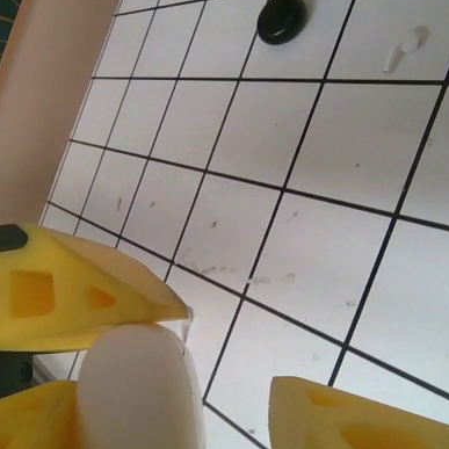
Operator: Would nudging the camera leftward bring the charging case near (x=137, y=415) closer to the middle of the view?
a. yes
b. no
Robot: a
Operator: Sideways bump of the round black puck with the gripper: trailing edge is right or left, camera view?
a. right
b. left
Robot: b
Operator: Would the NumPy slice img[:, :img.shape[1] // 2] include the part of the charging case near (x=137, y=415)?
a. yes
b. no
Robot: a
